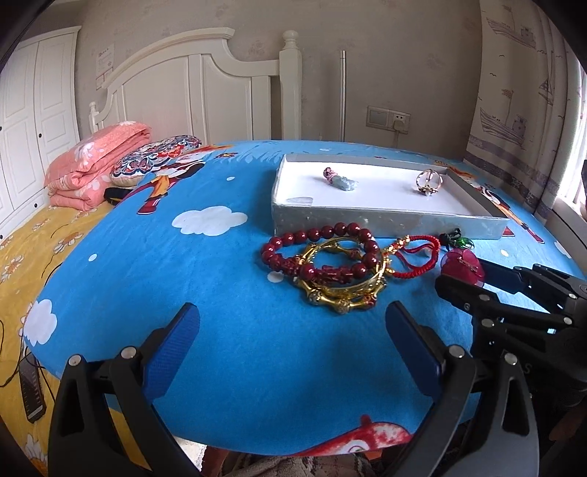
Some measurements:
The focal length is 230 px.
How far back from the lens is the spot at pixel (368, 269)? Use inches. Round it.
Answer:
6 in.
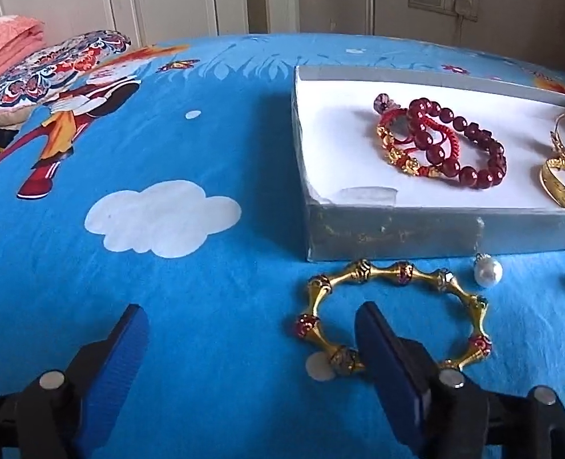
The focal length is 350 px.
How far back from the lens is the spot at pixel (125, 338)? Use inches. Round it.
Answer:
4 in.
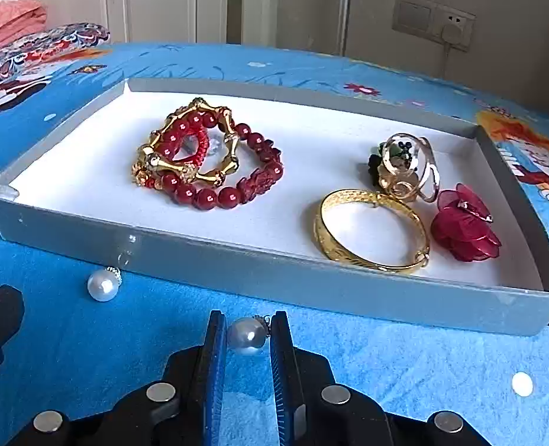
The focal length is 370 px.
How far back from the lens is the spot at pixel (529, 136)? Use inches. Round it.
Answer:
14 in.
